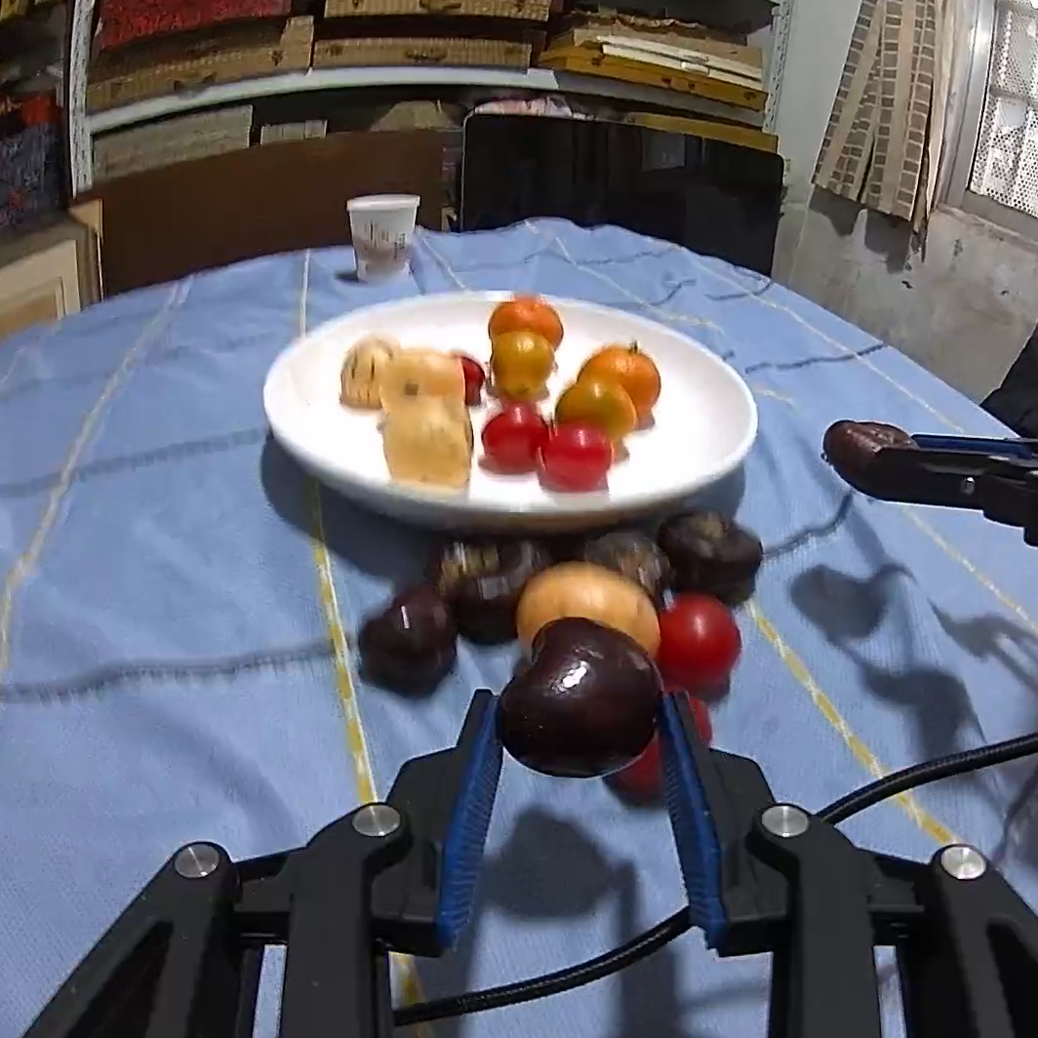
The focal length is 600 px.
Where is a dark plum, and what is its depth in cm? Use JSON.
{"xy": [578, 699], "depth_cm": 11.1}
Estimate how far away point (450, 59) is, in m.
1.02
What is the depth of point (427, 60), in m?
1.01
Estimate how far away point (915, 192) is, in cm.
111.7
